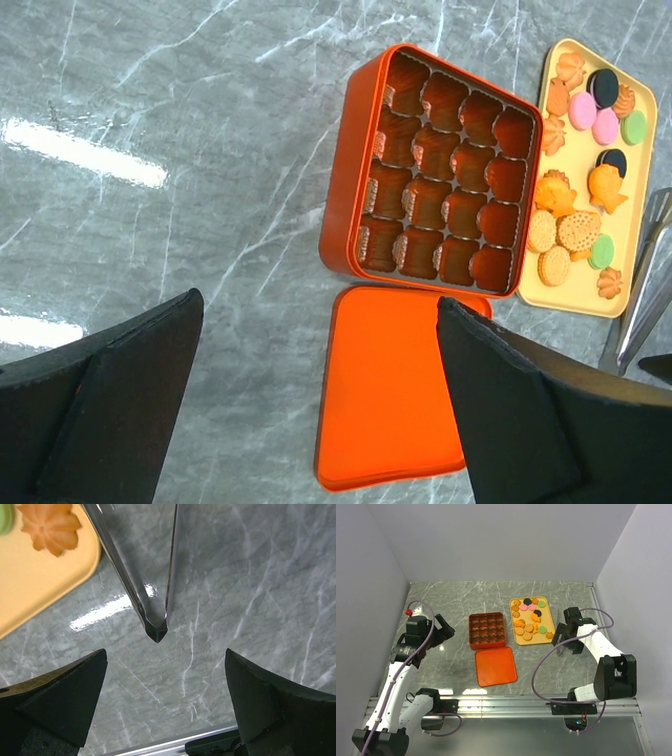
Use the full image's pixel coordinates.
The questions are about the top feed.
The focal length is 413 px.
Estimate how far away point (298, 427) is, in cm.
35.5
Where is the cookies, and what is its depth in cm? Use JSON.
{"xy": [579, 232], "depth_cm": 47.9}
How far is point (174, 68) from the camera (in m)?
0.296
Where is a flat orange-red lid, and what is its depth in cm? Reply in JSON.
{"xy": [389, 399], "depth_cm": 39.4}
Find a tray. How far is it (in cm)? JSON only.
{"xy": [567, 306], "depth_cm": 50.3}
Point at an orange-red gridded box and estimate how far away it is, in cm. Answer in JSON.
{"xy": [352, 168], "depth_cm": 32.3}
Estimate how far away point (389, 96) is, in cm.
36.3
